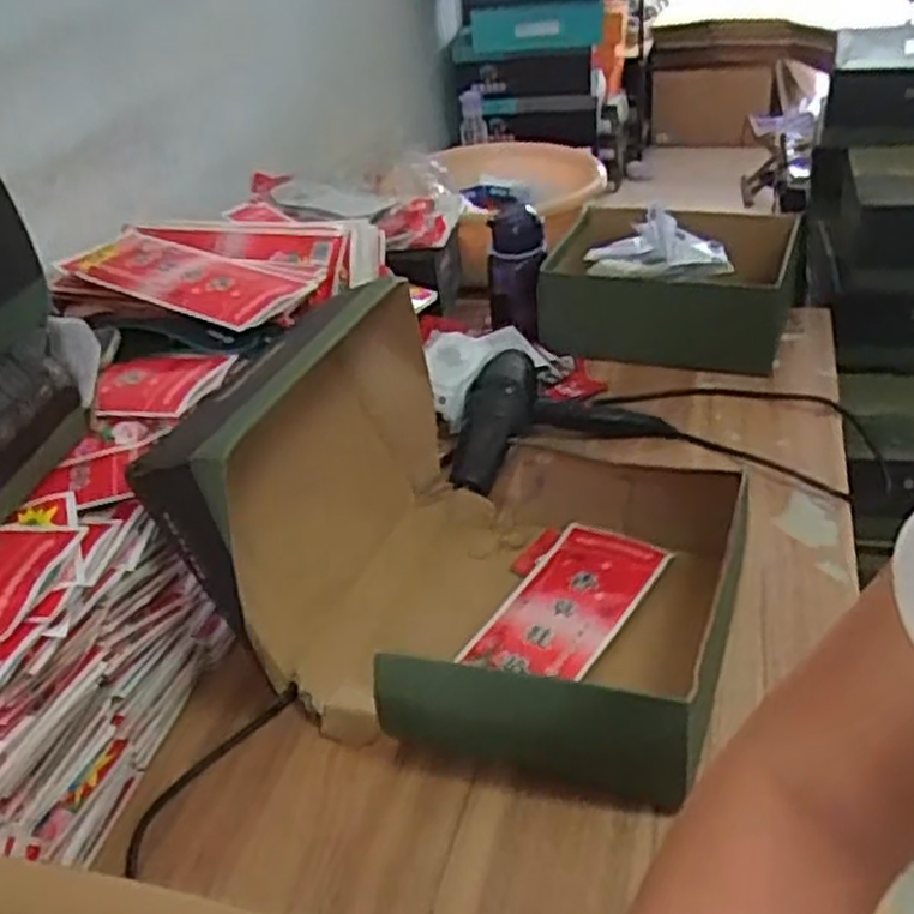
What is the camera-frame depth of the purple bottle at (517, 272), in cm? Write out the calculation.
Edges: (524, 203), (522, 335)
True size across the view: about 18.6 cm
Size in the image = sqrt((524 - 522)^2 + (335 - 203)^2) = 132 px
Focal length: about 940 px
Depth = focal length * true size / size in the image = 940 * 18.6 / 132 = 132.5 cm
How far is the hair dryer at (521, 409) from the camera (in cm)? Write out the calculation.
Edges: (452, 485), (658, 418)
True size across the view: about 25.9 cm
Size in the image = sqrt((658 - 452)^2 + (485 - 418)^2) = 217 px
Depth = focal length * true size / size in the image = 940 * 25.9 / 217 = 112.2 cm
